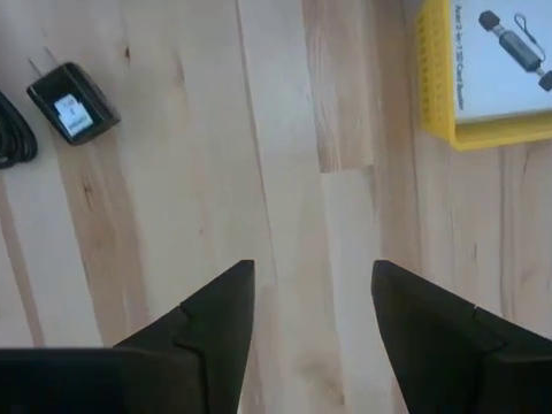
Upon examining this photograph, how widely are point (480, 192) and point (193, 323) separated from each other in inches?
12.13

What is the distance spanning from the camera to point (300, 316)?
29.7cm

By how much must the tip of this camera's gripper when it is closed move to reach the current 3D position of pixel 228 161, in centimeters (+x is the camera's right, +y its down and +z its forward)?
(-4.6, -5.2, 15.8)

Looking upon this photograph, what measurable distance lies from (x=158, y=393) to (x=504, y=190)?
34.4 centimetres

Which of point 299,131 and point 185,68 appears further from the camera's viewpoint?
point 299,131

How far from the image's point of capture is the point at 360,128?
0.282 m

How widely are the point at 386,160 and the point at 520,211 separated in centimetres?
13.6

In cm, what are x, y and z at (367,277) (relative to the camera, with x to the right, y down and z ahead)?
(7.5, 5.8, 30.2)

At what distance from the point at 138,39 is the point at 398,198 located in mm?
221

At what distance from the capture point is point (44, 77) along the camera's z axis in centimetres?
21.1

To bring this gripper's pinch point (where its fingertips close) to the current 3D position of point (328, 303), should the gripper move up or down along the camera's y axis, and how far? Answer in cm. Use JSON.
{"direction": "down", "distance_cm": 5.8}

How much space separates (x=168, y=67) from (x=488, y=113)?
22.4 centimetres

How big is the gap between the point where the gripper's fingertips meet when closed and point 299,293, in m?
0.191

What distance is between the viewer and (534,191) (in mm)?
320

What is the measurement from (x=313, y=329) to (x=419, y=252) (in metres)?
0.108

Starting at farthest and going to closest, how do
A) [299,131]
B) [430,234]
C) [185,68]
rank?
1. [430,234]
2. [299,131]
3. [185,68]

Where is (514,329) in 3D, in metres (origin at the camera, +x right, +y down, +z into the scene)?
(0.042, 0.022, 0.064)

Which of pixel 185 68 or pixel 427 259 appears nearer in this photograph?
pixel 185 68

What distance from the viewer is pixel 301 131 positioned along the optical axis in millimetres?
274

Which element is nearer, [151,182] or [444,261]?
[151,182]

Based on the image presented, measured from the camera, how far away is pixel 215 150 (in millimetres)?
264

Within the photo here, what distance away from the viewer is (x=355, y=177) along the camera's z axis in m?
0.287

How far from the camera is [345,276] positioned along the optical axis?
0.980 ft

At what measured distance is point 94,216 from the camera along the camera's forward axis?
25.7 cm

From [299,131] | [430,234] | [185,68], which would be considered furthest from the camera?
[430,234]

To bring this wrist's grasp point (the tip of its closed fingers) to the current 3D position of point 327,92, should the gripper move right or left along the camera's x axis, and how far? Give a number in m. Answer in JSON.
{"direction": "right", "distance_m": 0.026}

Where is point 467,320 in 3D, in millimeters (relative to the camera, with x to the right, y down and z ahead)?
(35, 21, 67)
